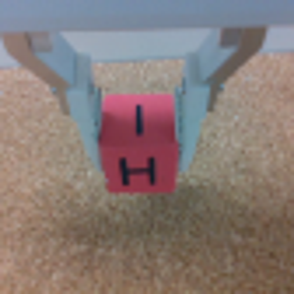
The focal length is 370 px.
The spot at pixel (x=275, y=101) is 0.0 cm above the work surface.
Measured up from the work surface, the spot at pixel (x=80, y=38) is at 1.7 cm.
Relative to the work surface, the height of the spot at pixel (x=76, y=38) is 1.7 cm.
